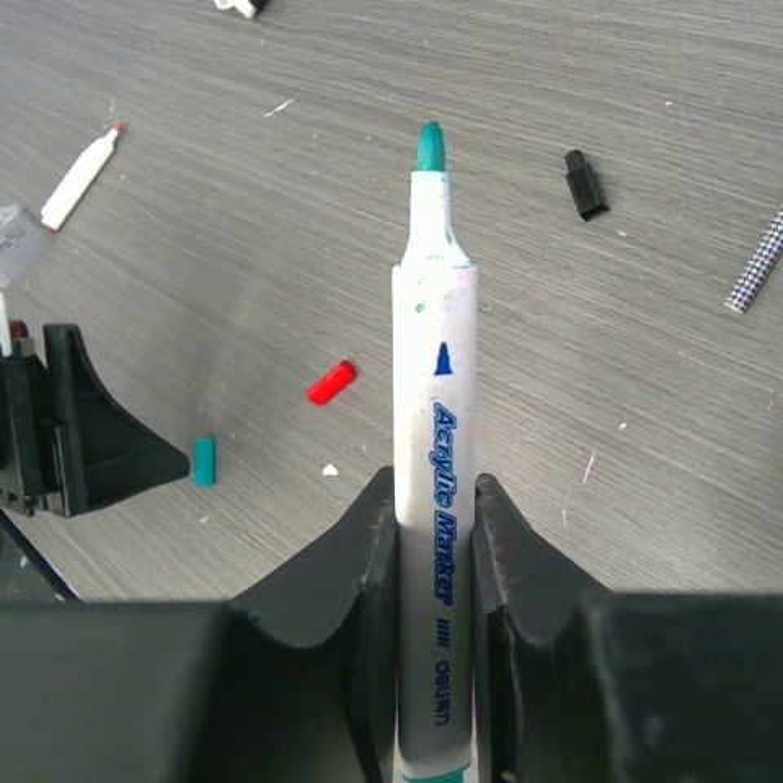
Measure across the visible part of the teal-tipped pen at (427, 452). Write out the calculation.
Real size ≈ 1.2 cm
Endpoints: (394, 452), (476, 452)
Size in pixels = 476 - 394 = 82 px
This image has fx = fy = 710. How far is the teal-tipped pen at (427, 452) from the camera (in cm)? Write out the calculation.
Distance from the camera = focal length * real size / size in pixels = 710 * 1.2 / 82 = 10.4 cm
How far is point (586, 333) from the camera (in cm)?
33.7
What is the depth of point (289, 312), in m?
0.433
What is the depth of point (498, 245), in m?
0.366
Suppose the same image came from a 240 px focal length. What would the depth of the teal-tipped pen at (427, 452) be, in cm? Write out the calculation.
Distance from the camera = focal length * real size / size in pixels = 240 * 1.2 / 82 = 3.5 cm
